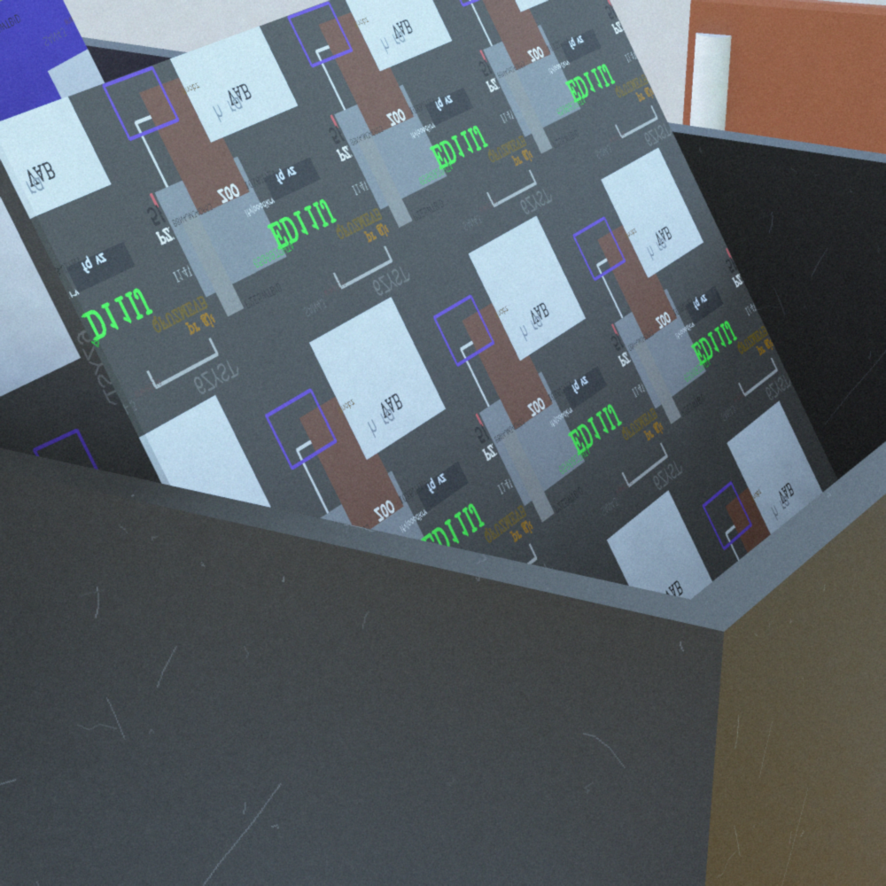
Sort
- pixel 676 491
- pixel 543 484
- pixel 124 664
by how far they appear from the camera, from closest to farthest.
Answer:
pixel 124 664
pixel 543 484
pixel 676 491

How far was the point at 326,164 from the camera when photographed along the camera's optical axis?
556mm

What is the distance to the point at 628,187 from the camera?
64.7 cm

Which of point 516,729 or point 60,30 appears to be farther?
point 60,30

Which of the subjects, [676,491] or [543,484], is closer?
[543,484]

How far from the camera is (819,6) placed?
2.30 metres

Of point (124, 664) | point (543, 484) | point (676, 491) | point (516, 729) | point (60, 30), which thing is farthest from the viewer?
point (60, 30)

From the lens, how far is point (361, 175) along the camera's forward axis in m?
0.56

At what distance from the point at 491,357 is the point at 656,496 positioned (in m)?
0.06

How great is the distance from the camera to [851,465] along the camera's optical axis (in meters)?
0.72

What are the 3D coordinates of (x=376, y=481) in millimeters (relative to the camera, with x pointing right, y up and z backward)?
(-12, -7, -535)

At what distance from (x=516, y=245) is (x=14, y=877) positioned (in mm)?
180

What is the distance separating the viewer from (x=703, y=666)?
1.373 feet

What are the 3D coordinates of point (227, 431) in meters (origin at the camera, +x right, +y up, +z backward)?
(-0.037, 0.002, -0.505)

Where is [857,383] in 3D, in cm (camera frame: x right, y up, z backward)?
(10.0, 1.4, -71.4)

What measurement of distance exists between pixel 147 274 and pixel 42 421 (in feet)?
0.10

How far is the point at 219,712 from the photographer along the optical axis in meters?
0.46

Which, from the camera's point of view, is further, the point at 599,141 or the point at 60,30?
the point at 60,30

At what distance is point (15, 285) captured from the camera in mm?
489

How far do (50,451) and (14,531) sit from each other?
3.0cm

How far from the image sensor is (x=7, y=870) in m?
0.49

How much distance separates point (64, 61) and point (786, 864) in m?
0.35

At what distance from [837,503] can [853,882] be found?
0.233 feet
